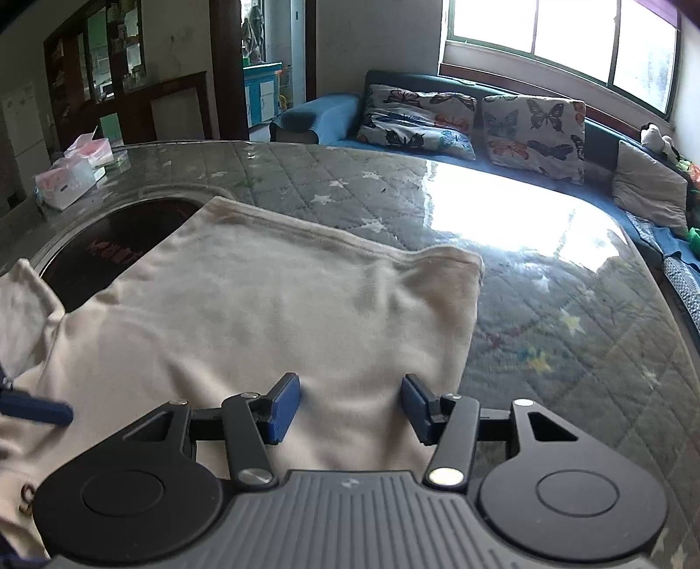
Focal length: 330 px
How far away from the viewer does the sweatshirt at column 262, row 315 sit? Answer in a sentence. -> It's about 0.202 m away.
Guess how far the table at column 547, row 284 is from the lens. Answer in a sentence. -> The table at column 547, row 284 sits about 0.239 m away.
Which would the camera see as farther away: point column 320, row 356 or point column 291, row 47? Tell me briefly. -> Point column 291, row 47, by depth.
closer to camera: point column 297, row 100 or point column 430, row 246? Answer in a sentence. -> The closer one is point column 430, row 246.
Which of point column 110, row 124 and point column 132, row 360 is at the front, depth-wise? Answer in a sentence. -> Point column 132, row 360 is in front.
Where along the depth axis is point column 280, row 61, counting from the camera? Answer in a sentence. -> Point column 280, row 61 sits about 3.131 m away.
